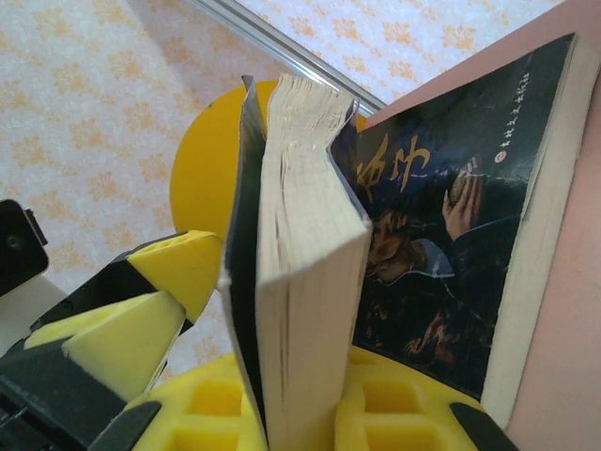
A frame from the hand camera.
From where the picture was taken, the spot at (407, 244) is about 0.18 m away.
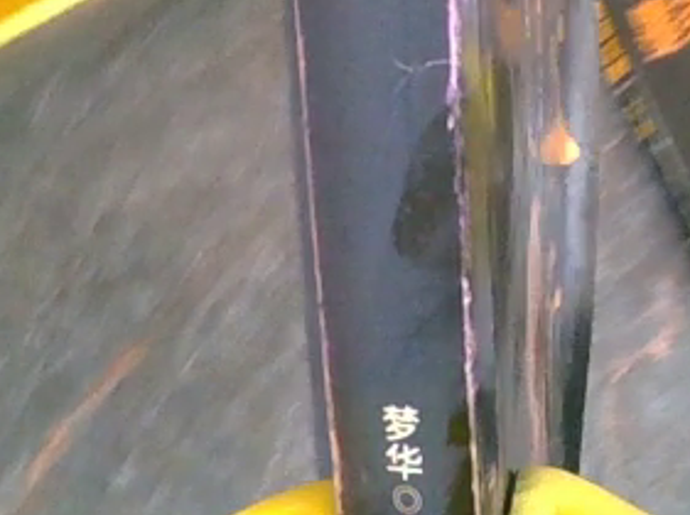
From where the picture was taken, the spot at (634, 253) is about 0.43 m away.
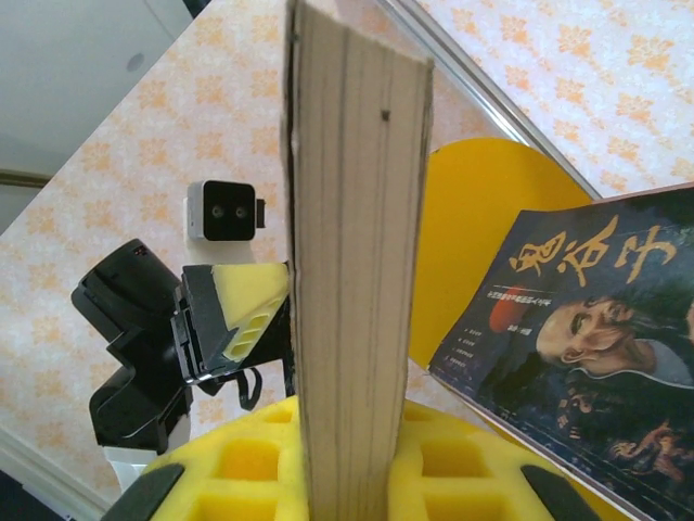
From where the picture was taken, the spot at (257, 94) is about 0.73 m away.
